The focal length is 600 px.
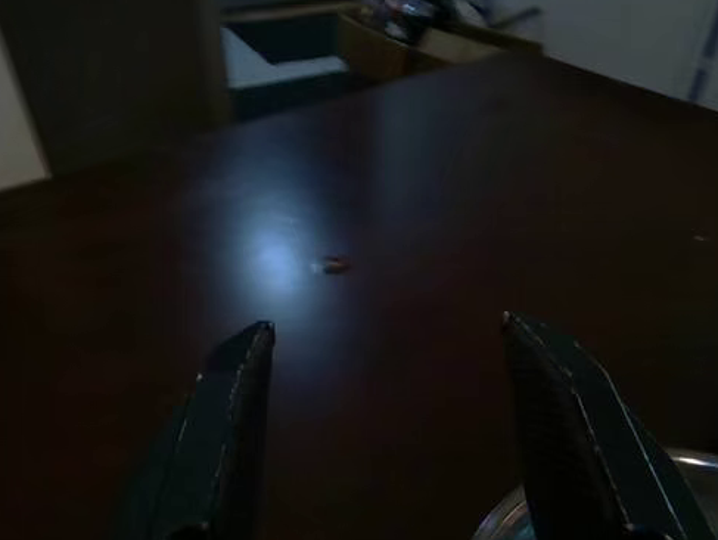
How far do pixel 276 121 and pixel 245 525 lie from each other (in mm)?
518

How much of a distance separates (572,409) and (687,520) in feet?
0.06

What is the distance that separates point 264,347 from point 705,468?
0.752ft

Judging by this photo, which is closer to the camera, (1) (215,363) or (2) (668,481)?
(2) (668,481)

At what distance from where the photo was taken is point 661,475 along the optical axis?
0.07 m

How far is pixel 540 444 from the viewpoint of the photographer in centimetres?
8.9

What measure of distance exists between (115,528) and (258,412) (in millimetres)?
30

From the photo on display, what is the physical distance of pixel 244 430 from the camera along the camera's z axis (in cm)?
7.9

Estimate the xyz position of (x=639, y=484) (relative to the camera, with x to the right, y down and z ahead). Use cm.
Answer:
(3.2, 2.5, 6.9)

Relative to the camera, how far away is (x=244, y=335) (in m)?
0.10

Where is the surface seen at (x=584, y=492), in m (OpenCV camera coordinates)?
(0.028, 0.027, 0.073)

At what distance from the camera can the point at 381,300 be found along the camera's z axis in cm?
36.2

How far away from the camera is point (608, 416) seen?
0.254 feet

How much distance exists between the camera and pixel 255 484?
0.282 feet

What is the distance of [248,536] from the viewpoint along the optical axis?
0.251ft

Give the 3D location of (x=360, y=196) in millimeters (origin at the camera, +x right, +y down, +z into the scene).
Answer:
(1, -56, 456)

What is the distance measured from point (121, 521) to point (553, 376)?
60mm

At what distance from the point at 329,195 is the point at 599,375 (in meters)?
0.38

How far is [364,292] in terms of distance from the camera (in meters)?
0.37
